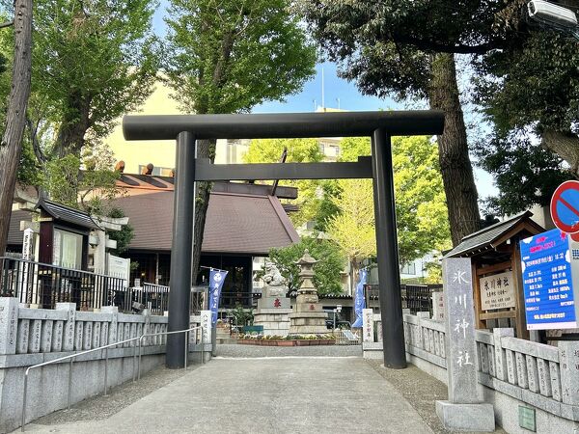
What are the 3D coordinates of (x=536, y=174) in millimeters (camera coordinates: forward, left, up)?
(13688, -6562, 1143)

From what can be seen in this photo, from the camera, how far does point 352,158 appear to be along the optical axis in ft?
118

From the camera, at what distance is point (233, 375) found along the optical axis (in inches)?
402

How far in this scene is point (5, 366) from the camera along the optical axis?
639 cm

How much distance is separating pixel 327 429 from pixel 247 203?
26437 mm

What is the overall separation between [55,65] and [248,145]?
99.3ft

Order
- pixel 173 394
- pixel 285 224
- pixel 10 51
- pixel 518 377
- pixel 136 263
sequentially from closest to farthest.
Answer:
pixel 518 377
pixel 173 394
pixel 10 51
pixel 136 263
pixel 285 224

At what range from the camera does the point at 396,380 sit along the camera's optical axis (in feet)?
31.5

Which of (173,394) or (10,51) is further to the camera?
(10,51)

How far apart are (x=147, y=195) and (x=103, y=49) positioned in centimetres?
1244

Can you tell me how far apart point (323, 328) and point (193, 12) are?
13.3 metres

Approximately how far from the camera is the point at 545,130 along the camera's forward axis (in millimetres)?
10011

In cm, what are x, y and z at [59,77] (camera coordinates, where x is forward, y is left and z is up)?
(1863, 820, 497)

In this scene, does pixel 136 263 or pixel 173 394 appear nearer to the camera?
pixel 173 394

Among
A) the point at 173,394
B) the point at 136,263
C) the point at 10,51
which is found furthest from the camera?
the point at 136,263

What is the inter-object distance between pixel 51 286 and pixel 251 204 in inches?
923

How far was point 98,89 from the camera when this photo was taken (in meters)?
19.5

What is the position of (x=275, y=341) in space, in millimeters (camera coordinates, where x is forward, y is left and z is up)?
(18183, 488, -4380)

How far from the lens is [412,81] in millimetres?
13510

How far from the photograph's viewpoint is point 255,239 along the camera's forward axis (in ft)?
91.0

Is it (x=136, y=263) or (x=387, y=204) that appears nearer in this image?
(x=387, y=204)

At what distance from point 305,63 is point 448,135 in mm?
9792

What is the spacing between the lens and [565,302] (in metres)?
5.81
